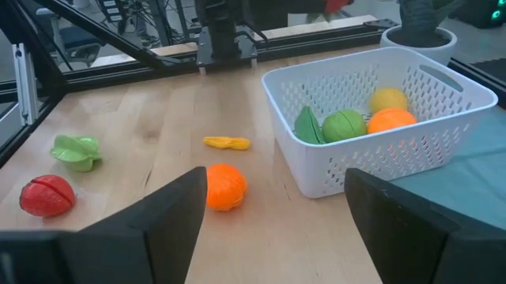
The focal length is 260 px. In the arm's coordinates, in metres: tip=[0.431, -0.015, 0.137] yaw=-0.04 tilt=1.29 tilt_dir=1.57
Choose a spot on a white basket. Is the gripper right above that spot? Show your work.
White basket: pixel (371, 125)
Where the gripper would land: below the picture
Gap right in the picture ~ 0.115 m
Gap up in the picture ~ 0.169 m
Picture right, in the arm's axes = (cos(yaw), sin(yaw)) = (cos(-0.04), sin(-0.04)) = (0.999, -0.040)
Picture up, in the arm's axes = (-sin(yaw), cos(yaw)) = (0.040, 0.999)
Move = gap right * picture right + gap up * picture up = 0.115 * (0.999, -0.040) + 0.169 * (0.040, 0.999) = (0.122, 0.164) m
Goal = tip + move = (0.431, -0.015) + (0.122, 0.164) = (0.553, 0.149) m
Length of the move = sqrt(0.122**2 + 0.164**2) = 0.204 m
Lined up (within 0.02 m)? 0.204 >= 0.02, so no
